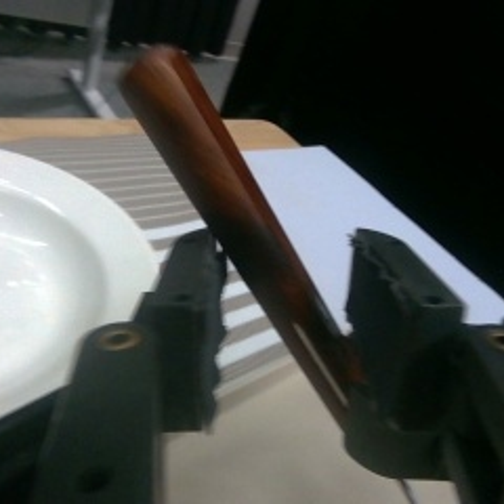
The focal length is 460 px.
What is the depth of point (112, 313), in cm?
24.4
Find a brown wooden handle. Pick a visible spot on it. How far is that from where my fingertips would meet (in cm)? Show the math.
Where the fingertips would meet: at (282, 282), depth: about 11.4 cm
Brown wooden handle: at (160, 89), depth: about 8.4 cm
Ahead = object depth - fingertip depth = 8.4 - 11.4 = -3.0 cm
Right of the fingertips: about -2.5 cm
Down from the fingertips: about -3.8 cm
Straight-line distance = sqrt(ahead^2 + right^2 + down^2) = sqrt((-3.0)^2 + (-2.5)^2 + (-3.8)^2) = 5.4 cm
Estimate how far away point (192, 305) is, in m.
0.074
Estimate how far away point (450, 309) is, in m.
0.075
